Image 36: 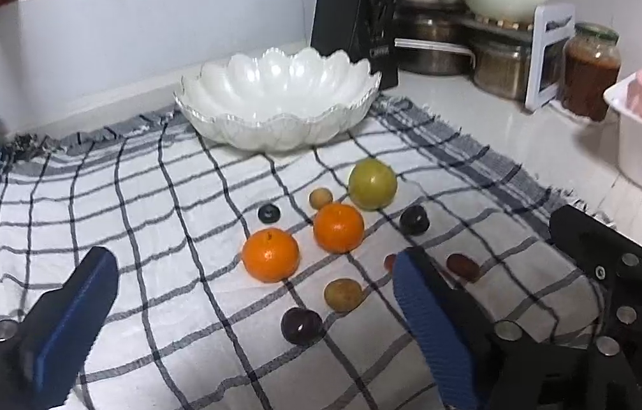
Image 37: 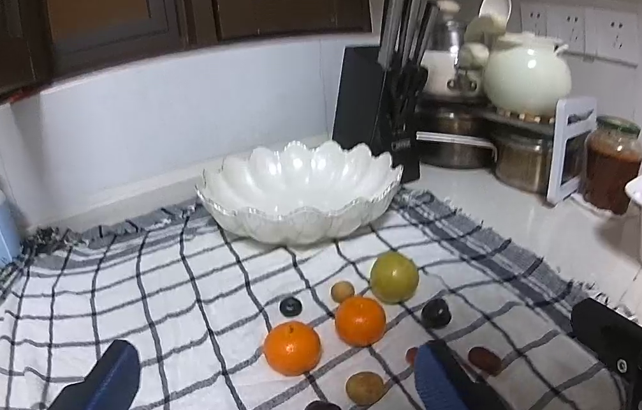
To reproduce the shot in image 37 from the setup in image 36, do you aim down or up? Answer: up
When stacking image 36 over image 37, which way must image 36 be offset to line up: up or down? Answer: down
